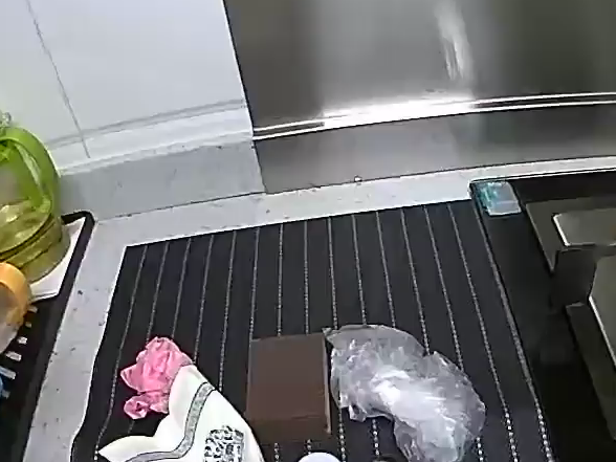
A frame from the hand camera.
### I'd like to know the width of the brown box at <285, 368>. Tell me briefly.
Something like 0.050 meters.

